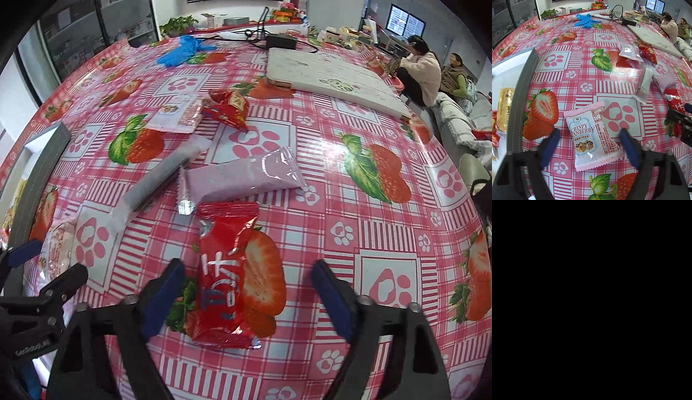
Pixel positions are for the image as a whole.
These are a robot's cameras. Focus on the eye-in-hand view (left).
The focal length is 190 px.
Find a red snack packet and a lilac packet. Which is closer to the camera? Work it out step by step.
Red snack packet: at (226, 277), depth ≈ 9.5 cm
Lilac packet: at (243, 180), depth ≈ 13.0 cm
Depths: 9.5 < 13.0
Closer to the camera: red snack packet
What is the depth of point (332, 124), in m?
0.18
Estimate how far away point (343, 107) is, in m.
0.20
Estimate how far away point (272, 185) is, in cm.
13.3
